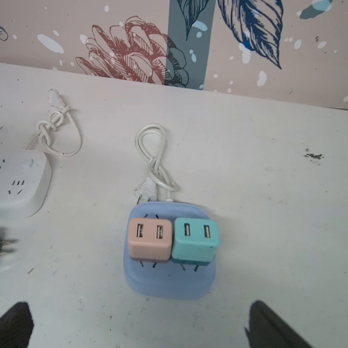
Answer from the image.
[request] left/right distance from the fingertips to the plain white socket block near (7, 185)
No need to be exact. Answer in a sentence.
[reply] Seen from the wrist camera, the plain white socket block near (7, 185) is offset from the fingertips by 17 centimetres to the left.
[request] Left or right of the gripper: the pale blue block near (168, 280)? Answer in a sentence.
[reply] To grasp the pale blue block near (168, 280), the jaws have to slide right.
[request] fingertips to the pink charger near (150, 239) under 20 centimetres? Return a boolean.
[reply] true
[request] Side offset from my fingertips to the teal charger near (195, 241)? No need to be exact. Answer in a sentence.
[reply] The left-right offset of the teal charger near (195, 241) with respect to the end effector is 5 centimetres to the right.
[request] How far must you still advance to be level with the pale blue block near (168, 280)? No need to be exact. Answer in a sentence.
[reply] The forward offset of the pale blue block near (168, 280) from the gripper's fingertips along the gripper's pointing direction is 11 centimetres.
[request] How far should I advance the hand so its fingertips are level with the teal charger near (195, 241)? No need to be exact. Answer in a sentence.
[reply] Ignoring sideways offset, the teal charger near (195, 241) is ahead of the fingertips along the approach axis by 10 centimetres.
